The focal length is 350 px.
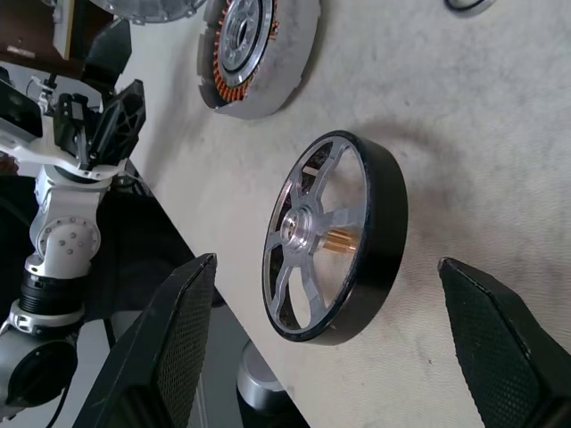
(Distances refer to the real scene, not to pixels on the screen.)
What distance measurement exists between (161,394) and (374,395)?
0.371ft

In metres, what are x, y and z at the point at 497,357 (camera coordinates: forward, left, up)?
(0.075, -0.046, -0.031)

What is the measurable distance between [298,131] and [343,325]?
127mm

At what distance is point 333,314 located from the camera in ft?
0.338

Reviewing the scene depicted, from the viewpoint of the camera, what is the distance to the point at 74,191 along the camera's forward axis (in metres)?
0.320

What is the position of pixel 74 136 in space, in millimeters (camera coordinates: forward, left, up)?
(281, 168, 61)

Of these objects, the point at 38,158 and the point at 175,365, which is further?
the point at 38,158

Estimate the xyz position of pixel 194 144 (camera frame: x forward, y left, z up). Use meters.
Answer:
(0.314, 0.079, 0.061)

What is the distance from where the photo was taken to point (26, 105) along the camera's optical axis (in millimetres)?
273

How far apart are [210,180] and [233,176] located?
0.036 m

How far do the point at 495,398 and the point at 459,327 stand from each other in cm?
1.9

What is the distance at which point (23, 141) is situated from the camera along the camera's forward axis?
10.49 inches

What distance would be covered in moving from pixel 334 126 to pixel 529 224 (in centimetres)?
10.1

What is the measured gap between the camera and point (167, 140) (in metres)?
0.364

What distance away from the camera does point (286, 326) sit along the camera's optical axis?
0.131 m

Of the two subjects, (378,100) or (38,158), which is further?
(38,158)

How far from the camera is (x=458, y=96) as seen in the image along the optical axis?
12.8cm

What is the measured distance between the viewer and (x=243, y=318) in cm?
23.9

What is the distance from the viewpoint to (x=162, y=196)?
1.166ft

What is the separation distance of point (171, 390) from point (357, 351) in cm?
10.7

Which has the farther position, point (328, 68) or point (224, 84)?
point (224, 84)

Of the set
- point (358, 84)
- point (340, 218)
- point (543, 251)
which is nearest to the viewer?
point (543, 251)

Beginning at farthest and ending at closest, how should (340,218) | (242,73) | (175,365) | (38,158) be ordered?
(38,158), (242,73), (340,218), (175,365)
